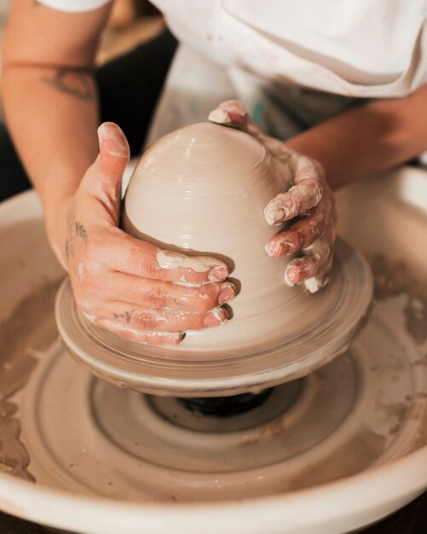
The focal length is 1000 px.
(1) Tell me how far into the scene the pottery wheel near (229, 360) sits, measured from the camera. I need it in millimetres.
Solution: 714
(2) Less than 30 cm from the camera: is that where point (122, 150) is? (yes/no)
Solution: No.
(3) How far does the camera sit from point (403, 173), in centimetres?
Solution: 98.4
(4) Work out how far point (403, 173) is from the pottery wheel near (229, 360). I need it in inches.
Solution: 14.1
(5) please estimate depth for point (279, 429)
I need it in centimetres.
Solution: 80.8
